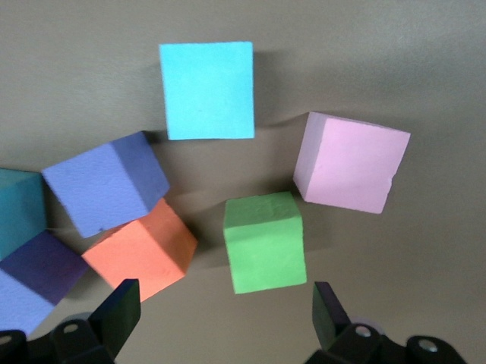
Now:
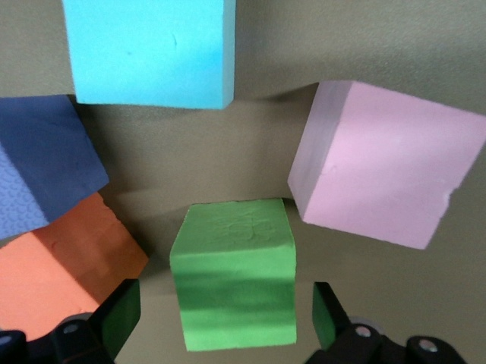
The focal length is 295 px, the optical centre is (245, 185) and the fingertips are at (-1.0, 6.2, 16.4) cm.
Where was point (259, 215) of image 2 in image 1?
[276, 202]
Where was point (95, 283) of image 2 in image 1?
[173, 253]
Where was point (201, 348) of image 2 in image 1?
[244, 291]
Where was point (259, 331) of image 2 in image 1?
[281, 276]
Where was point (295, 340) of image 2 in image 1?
[305, 280]
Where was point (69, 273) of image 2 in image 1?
[158, 246]
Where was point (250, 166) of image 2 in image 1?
[266, 170]
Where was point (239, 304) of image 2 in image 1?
[268, 258]
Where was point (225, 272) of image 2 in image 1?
[259, 237]
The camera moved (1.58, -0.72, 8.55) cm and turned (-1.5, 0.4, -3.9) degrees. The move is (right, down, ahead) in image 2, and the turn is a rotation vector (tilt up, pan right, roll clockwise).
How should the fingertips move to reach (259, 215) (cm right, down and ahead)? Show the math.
In image 1: (276, 202)
Lens distortion: small
Corrected for the turn = (276, 202) rotated by (1.5, -0.4, 3.9) degrees = (273, 196)
Parallax in y = 196 − 215 = -19 px
Pixels from centre = 196 − 185 = 11 px
Depth = (focal length × move down − pixels from centre × move ahead) ÷ parallax = (295 × (-0.72) − 11 × 8.55) ÷ (-19) = (-212.4 − 94.05) ÷ (-19) = -306.45 ÷ (-19) = 16.1 cm
Right of the camera = (x − centre x) × depth ÷ focal length = (259 − 245) × 16.1 ÷ 295 = 0.8 cm
Down from the camera = (y − centre y) × depth ÷ focal length = (215 − 185) × 16.1 ÷ 295 = 1.6 cm
Offset = (right, down, depth) − fingertips = (0.8, 1.6, 16.1) − (-1.0, 6.2, 16.4) = (1.8, -4.6, -0.3) cm
Between the fingers? no
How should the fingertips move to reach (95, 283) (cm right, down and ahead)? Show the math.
In image 1: (173, 253)
Lens distortion: small
Corrected for the turn = (173, 253) rotated by (1.5, -0.4, 3.9) degrees = (167, 240)
Parallax in x = 167 − 95 = 72 px
Pixels from centre = 167 − 245 = -78 px
Depth = (focal length × move right − pixels from centre × move ahead) ÷ parallax = (295 × 1.58 − (-78) × 8.55) ÷ 72 = (466.1 − (-666.9)) ÷ 72 = 1133 ÷ 72 = 15.7 cm
Right of the camera = (x − centre x) × depth ÷ focal length = (95 − 245) × 15.7 ÷ 295 = -8.0 cm
Down from the camera = (y − centre y) × depth ÷ focal length = (283 − 185) × 15.7 ÷ 295 = 5.2 cm
Offset = (right, down, depth) − fingertips = (-8.0, 5.2, 15.7) − (-1.0, 6.2, 16.4) = (-7.0, -1.0, -0.7) cm
Between the fingers? no
